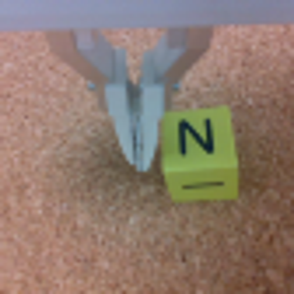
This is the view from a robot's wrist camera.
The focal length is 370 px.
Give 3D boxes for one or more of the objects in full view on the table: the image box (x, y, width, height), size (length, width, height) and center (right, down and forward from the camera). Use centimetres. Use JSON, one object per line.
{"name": "yellow cube", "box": [161, 105, 77, 98], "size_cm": [3.6, 3.5, 3.4], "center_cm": [2.7, 0.5, 18.9]}

